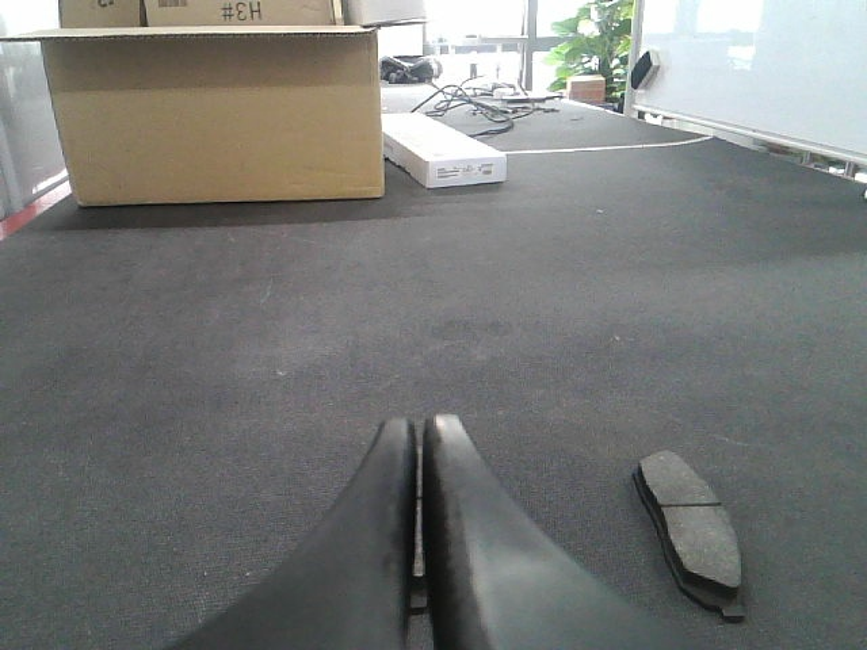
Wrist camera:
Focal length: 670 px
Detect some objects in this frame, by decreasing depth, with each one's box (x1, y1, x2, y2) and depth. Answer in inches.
1. black whiteboard eraser: [630, 50, 660, 89]; 72.1 in
2. whiteboard: [633, 0, 867, 164]; 51.3 in
3. white rectangular box: [382, 112, 507, 188]; 45.3 in
4. brown cardboard box: [8, 26, 383, 206]; 38.0 in

